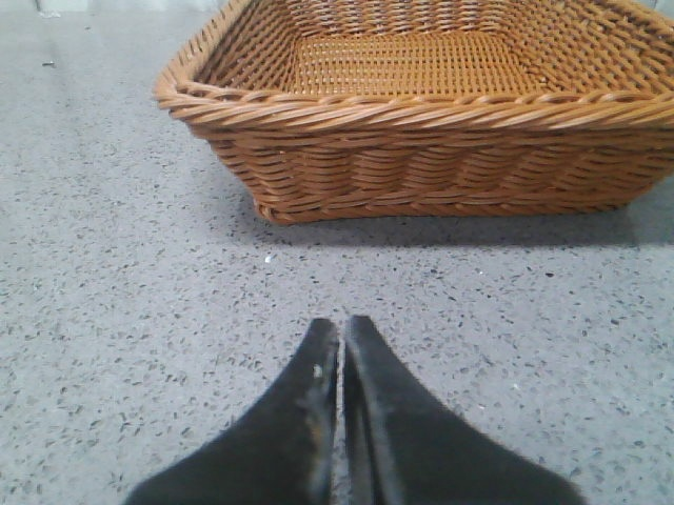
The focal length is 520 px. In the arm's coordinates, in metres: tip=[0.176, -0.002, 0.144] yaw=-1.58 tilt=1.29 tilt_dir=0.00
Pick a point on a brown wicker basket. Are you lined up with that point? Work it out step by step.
Brown wicker basket: at (348, 107)
Where the gripper would land if it went straight down: (331, 478)
Gap right in the image ~ 0.003 m
Gap up in the image ~ 0.096 m
Image right, in the arm's axes = (cos(yaw), sin(yaw)) = (cos(-1.58), sin(-1.58)) = (-0.009, -1.000)
Image up, in the arm's axes = (-sin(yaw), cos(yaw)) = (1.000, -0.009)
Move = gap right * image right + gap up * image up = 0.003 * (-0.009, -1.000) + 0.096 * (1.000, -0.009) = (0.096, -0.004) m
Target = tip + move = (0.176, -0.002) + (0.096, -0.004) = (0.272, -0.006) m
Distance to move = sqrt(0.096**2 + (-0.004)**2) = 0.096 m
Lined up (within 0.02 m)? 0.096 >= 0.02, so no
